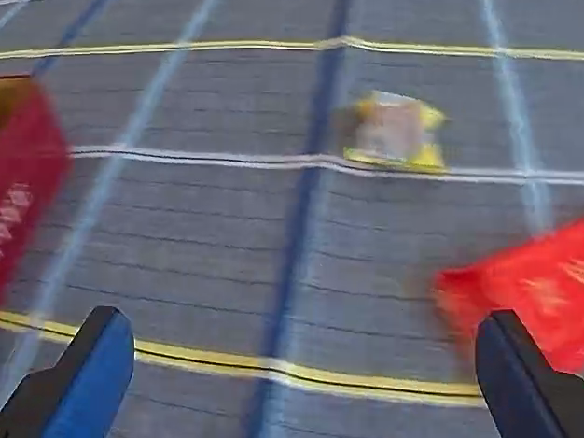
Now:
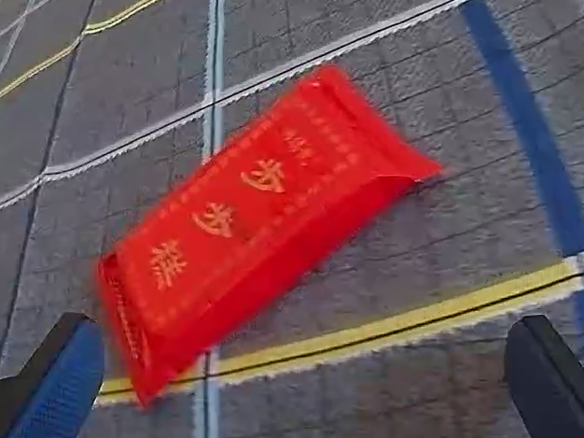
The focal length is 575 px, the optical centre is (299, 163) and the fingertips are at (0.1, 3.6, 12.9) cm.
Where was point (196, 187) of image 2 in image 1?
[557, 243]
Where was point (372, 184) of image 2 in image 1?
out of view
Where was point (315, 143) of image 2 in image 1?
out of view
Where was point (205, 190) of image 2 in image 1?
[569, 248]
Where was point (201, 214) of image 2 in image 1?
[571, 267]
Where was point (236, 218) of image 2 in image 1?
out of view
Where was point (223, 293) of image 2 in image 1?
out of view
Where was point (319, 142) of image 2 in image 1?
out of view
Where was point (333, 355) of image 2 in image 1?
out of view
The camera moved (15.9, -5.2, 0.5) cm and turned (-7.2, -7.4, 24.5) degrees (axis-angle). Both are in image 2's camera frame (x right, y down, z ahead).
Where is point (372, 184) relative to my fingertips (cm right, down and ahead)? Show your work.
Same point in image 1: out of view, so can't triangulate
Depth ≈ 15.0 cm
Right of the camera = (x − centre x) × depth ÷ focal length = (372 − 299) × 15.0 ÷ 575 = 1.9 cm
Down from the camera = (y − centre y) × depth ÷ focal length = (184 − 163) × 15.0 ÷ 575 = 0.5 cm
From the fingertips = (right, down, depth) − fingertips = (1.9, 0.5, 15.0) − (0.1, 3.6, 12.9) = (1.8, -3.1, 2.1) cm
Is that point where the fingertips would close? no
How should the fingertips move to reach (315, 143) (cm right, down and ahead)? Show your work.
Same point in image 1: out of view, so can't triangulate
Depth ≈ 16.7 cm
Right of the camera = (x − centre x) × depth ÷ focal length = (315 − 299) × 16.7 ÷ 575 = 0.5 cm
Down from the camera = (y − centre y) × depth ÷ focal length = (143 − 163) × 16.7 ÷ 575 = -0.6 cm
From the fingertips = (right, down, depth) − fingertips = (0.5, -0.6, 16.7) − (0.1, 3.6, 12.9) = (0.4, -4.2, 3.8) cm
Is that point where the fingertips would close? no
